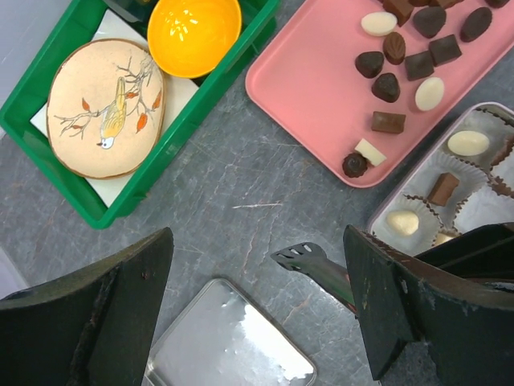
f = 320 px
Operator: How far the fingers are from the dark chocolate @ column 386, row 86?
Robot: 29 centimeters
